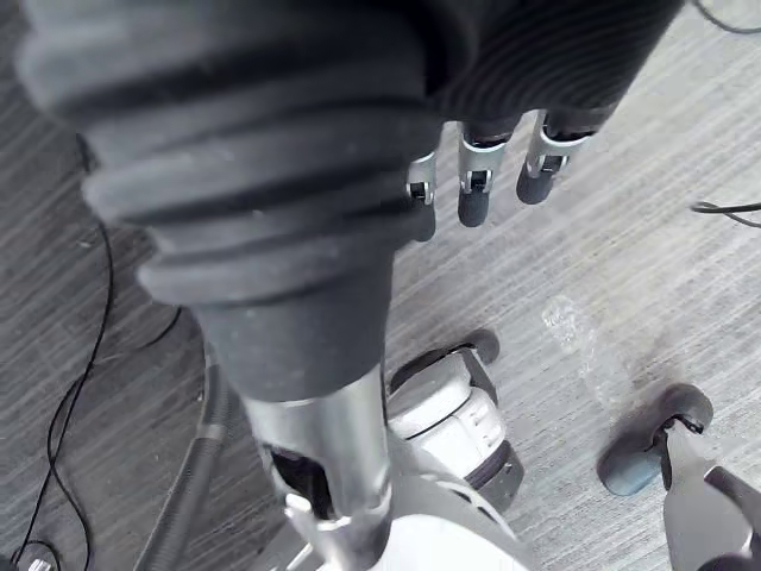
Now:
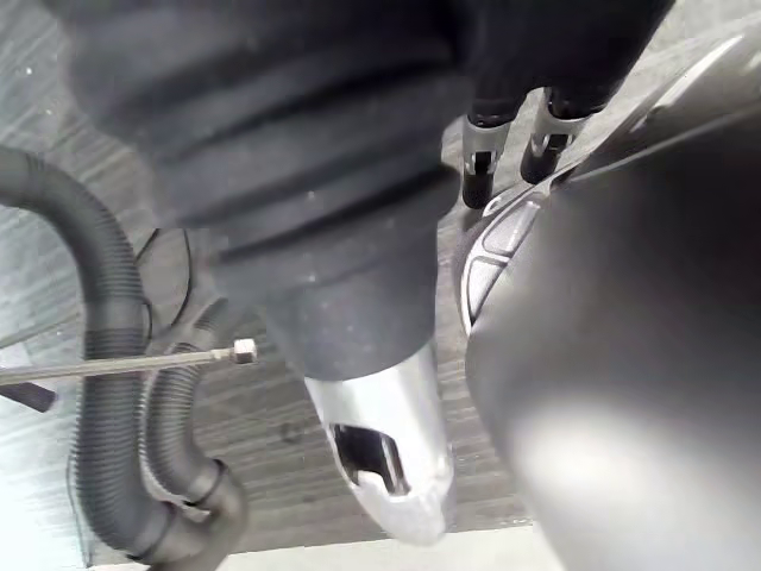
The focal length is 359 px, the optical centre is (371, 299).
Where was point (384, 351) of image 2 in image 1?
moved
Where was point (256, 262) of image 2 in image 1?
on the gripper
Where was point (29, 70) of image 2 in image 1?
out of view
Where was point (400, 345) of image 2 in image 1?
moved
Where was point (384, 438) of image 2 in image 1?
on the gripper
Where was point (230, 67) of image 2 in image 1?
on the gripper
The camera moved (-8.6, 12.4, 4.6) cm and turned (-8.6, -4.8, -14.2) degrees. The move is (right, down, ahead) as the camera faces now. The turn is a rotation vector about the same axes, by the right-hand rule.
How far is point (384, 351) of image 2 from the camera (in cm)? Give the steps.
In image 1: it moved, so can't triangulate
Depth ~ 6.7 cm
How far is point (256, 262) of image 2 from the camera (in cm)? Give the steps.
In image 1: it moves with the camera, so can't triangulate
Depth ~ 5.3 cm
